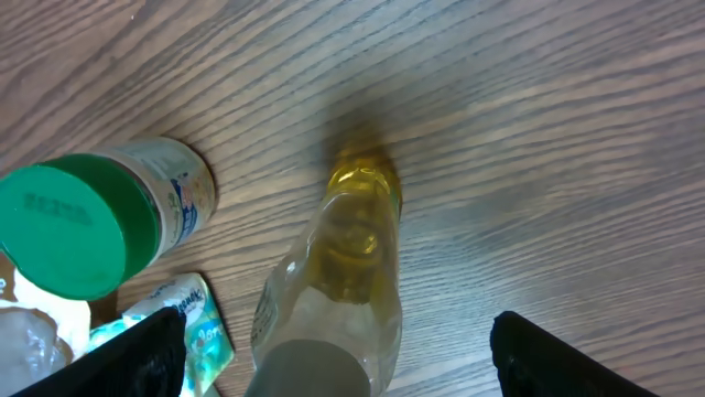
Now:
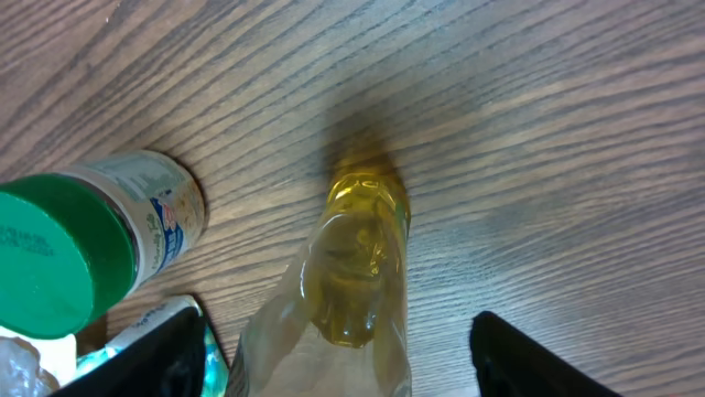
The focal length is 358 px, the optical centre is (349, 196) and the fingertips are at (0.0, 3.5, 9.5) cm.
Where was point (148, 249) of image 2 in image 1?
[168, 225]
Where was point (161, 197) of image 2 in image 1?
[180, 179]
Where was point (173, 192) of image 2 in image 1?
[189, 175]
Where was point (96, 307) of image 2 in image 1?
[126, 271]
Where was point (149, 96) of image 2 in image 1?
[168, 88]
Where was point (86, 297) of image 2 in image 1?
[119, 262]
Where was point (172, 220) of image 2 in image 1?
[189, 199]
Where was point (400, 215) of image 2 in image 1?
[394, 200]
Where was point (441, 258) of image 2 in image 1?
[428, 241]
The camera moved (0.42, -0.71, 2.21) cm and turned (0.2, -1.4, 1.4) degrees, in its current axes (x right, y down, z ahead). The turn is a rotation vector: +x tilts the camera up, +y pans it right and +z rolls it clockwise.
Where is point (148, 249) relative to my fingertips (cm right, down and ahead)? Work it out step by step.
In image 1: (168, 225)
Lens distortion: small
Without the rotation = (168, 225) rotated by (-0.2, 1.4, -1.4) degrees = (180, 230)
Shift in x = 180 − 148 = 32 px
Pixels from centre = 180 − 349 = -169 px
Depth = (focal length × move right − pixels from centre × move ahead) / shift = (358 × 0.42 − (-169) × 2.21) / 32 = (150.36 − (-373.49)) / 32 = 523.85 / 32 = 16.4 cm
Right of the camera = (x − centre x) × depth / focal length = (148 − 349) × 16.4 / 358 = -9.2 cm
Down from the camera = (y − centre y) × depth / focal length = (249 − 196) × 16.4 / 358 = 2.4 cm
Offset = (right, down, depth) − fingertips = (-9.2, 2.4, 16.4) − (0.0, 3.5, 9.5) = (-9.2, -1.1, 6.9) cm
If I closed now, would that point be between the fingertips? no
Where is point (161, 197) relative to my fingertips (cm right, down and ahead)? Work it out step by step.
In image 1: (180, 179)
Lens distortion: small
Without the rotation = (180, 179) rotated by (-0.2, 1.4, -1.4) degrees = (190, 184)
Shift in x = 190 − 161 = 29 px
Pixels from centre = 190 − 349 = -159 px
Depth = (focal length × move right − pixels from centre × move ahead) / shift = (358 × 0.42 − (-159) × 2.21) / 29 = (150.36 − (-351.39)) / 29 = 501.75 / 29 = 17.3 cm
Right of the camera = (x − centre x) × depth / focal length = (161 − 349) × 17.3 / 358 = -9.1 cm
Down from the camera = (y − centre y) × depth / focal length = (197 − 196) × 17.3 / 358 = 0.0 cm
Offset = (right, down, depth) − fingertips = (-9.1, 0.0, 17.3) − (0.0, 3.5, 9.5) = (-9.1, -3.5, 7.8) cm
If I closed now, would that point be between the fingertips? no
